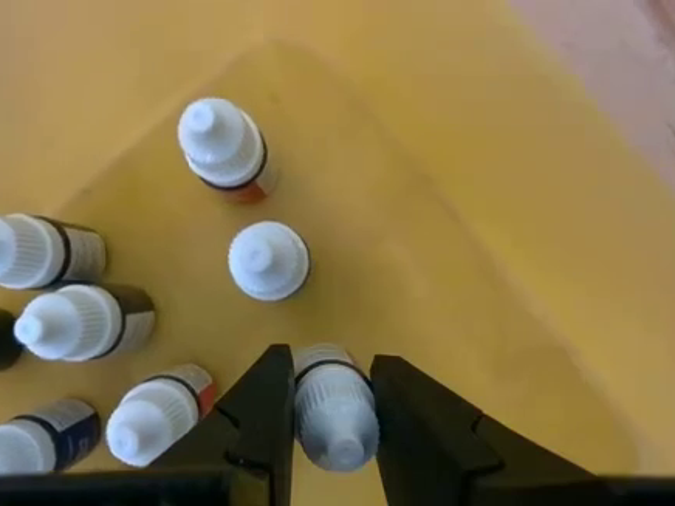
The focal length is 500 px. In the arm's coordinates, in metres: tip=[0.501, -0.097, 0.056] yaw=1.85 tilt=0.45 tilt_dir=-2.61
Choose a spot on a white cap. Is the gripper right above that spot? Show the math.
White cap: at (268, 253)
Going straight down, the gripper lands at: (338, 371)
Error right in the image ≈ -0.012 m
Error up in the image ≈ 0.024 m
Image right, in the arm's axes = (cos(yaw), sin(yaw)) = (cos(1.85), sin(1.85)) = (-0.276, 0.961)
Image up, in the arm's axes = (-sin(yaw), cos(yaw)) = (-0.961, -0.276)
Move = error right × image right + error up × image up = -0.012 × (-0.276, 0.961) + 0.024 × (-0.961, -0.276) = (-0.020, -0.018) m
Goal = tip + move = (0.501, -0.097) + (-0.020, -0.018) = (0.481, -0.115) m
Distance to move = √((-0.020)² + (-0.018)²) = 0.027 m
Lined up (within 0.02 m)? 0.027 ≥ 0.02, so no
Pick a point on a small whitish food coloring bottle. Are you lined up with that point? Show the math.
Small whitish food coloring bottle: at (166, 404)
Going straight down, the gripper lands at: (338, 371)
Error right in the image ≈ -0.036 m
Error up in the image ≈ -0.007 m
Image right, in the arm's axes = (cos(yaw), sin(yaw)) = (cos(1.85), sin(1.85)) = (-0.276, 0.961)
Image up, in the arm's axes = (-sin(yaw), cos(yaw)) = (-0.961, -0.276)
Move = error right × image right + error up × image up = -0.036 × (-0.276, 0.961) + (-0.007) × (-0.961, -0.276) = (0.017, -0.033) m
Goal = tip + move = (0.501, -0.097) + (0.017, -0.033) = (0.518, -0.130) m
Distance to move = √(0.017² + (-0.033)²) = 0.037 m
Lined up (within 0.02 m)? 0.037 ≥ 0.02, so no
